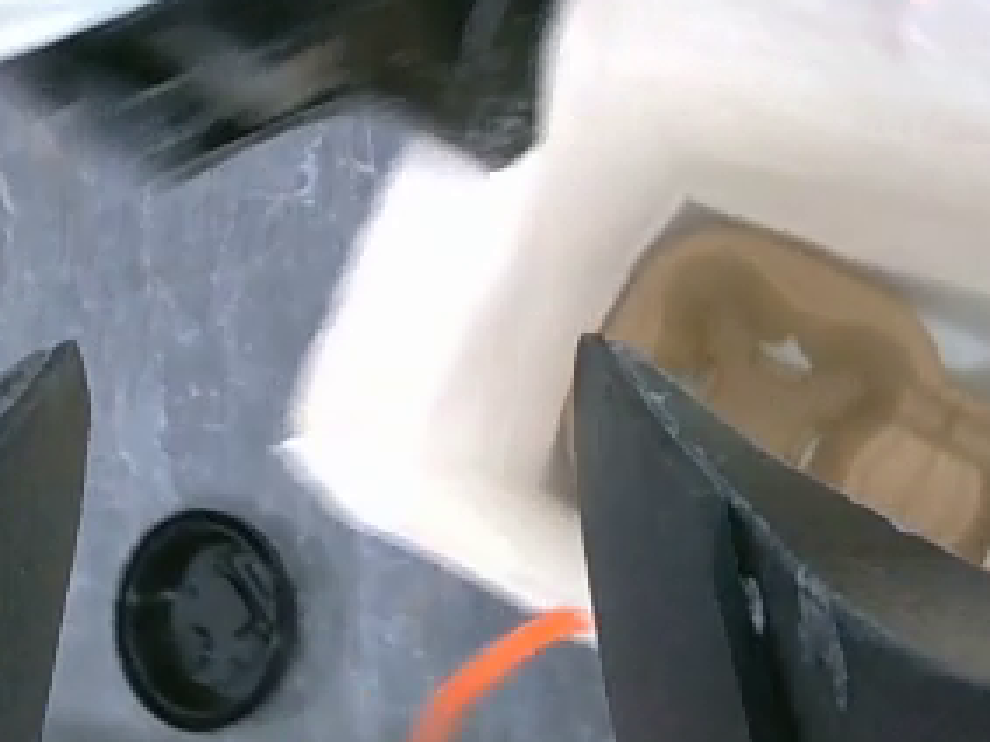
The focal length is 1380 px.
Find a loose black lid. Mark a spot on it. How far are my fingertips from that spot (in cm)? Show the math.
Where the fingertips would meet: pixel (327, 376), depth ≈ 14.9 cm
Loose black lid: pixel (211, 614), depth ≈ 58.6 cm
Forward = object depth − fingertip depth = 58.6 − 14.9 = 43.7 cm
Right of the fingertips ≈ -5.4 cm
Down from the fingertips ≈ 15.7 cm
Total distance = √(forward² + right² + down²) = √(43.7² + (-5.4)² + 15.7²) = 46.7 cm
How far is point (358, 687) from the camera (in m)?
0.553
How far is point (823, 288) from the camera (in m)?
0.451
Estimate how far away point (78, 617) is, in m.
0.625
